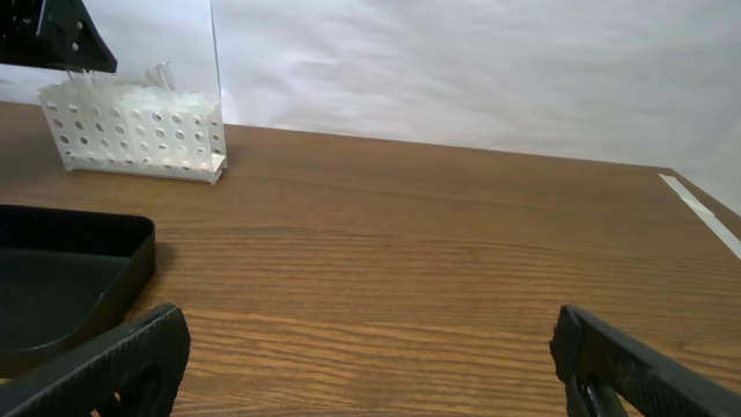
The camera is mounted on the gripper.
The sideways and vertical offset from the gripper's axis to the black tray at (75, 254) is 26.6 cm left and 11.9 cm down.
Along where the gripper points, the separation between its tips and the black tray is 20.0 cm.
